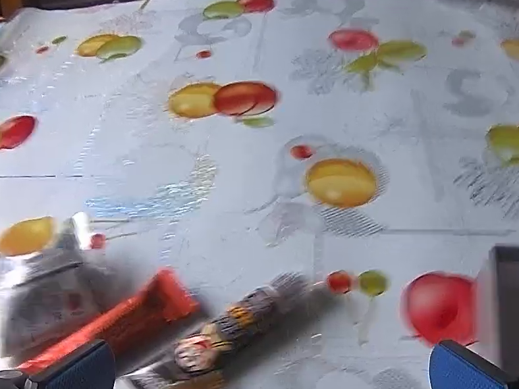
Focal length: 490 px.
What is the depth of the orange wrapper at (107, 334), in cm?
28.3
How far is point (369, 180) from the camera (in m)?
0.36
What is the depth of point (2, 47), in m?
0.55
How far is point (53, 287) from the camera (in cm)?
27.7
